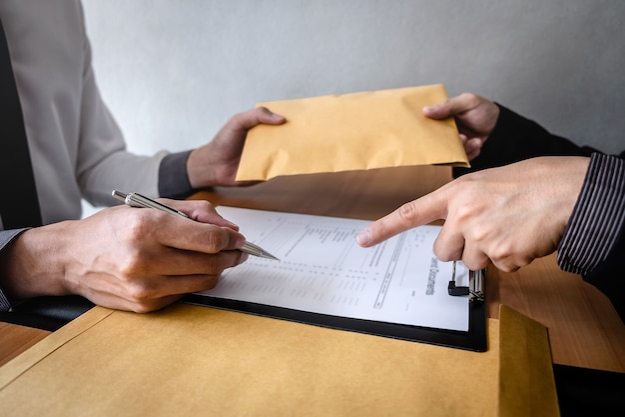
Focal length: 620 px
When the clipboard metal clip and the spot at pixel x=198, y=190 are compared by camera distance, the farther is the spot at pixel x=198, y=190.
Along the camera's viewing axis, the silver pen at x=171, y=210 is 551 mm out.
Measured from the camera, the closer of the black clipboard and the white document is the black clipboard.
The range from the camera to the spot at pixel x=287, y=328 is 491 mm.
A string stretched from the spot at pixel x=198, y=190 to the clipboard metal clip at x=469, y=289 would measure 446 mm.
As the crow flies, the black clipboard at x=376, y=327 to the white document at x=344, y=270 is 100 mm.
